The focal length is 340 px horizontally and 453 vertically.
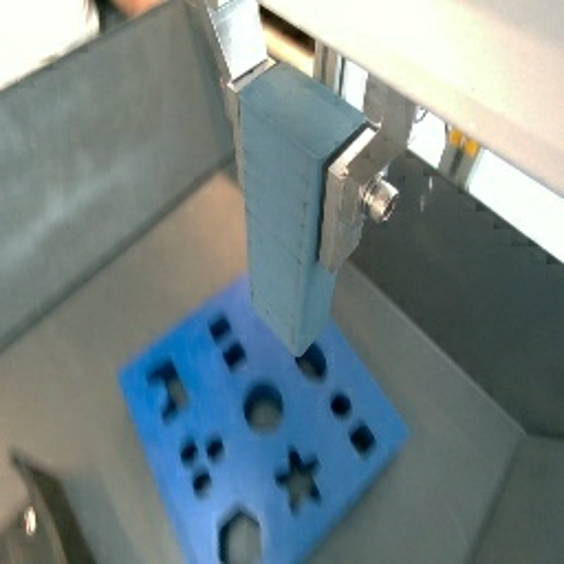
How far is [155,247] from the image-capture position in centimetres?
52.1

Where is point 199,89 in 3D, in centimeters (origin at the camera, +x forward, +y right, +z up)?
(57.0, -12.7, 24.1)

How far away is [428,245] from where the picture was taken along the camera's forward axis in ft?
1.321

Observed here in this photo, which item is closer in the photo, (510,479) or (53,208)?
(510,479)

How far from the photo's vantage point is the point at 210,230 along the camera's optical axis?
0.534 meters

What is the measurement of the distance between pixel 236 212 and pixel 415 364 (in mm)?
311

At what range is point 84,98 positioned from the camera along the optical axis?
48.6 cm

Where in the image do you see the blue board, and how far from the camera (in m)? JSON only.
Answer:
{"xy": [221, 393], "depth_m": 0.371}

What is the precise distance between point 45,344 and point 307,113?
1.556 feet

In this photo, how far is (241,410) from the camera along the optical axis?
0.363 metres

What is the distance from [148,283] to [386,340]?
336mm

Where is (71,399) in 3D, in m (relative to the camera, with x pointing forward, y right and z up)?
(0.420, -0.252, -0.109)

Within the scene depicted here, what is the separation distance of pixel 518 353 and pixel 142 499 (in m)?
0.427

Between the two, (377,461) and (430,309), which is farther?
(430,309)

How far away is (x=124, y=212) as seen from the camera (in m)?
0.523

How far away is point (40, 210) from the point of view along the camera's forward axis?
0.467m

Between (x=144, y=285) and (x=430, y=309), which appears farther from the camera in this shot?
(x=144, y=285)

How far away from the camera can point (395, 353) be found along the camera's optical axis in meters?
0.442
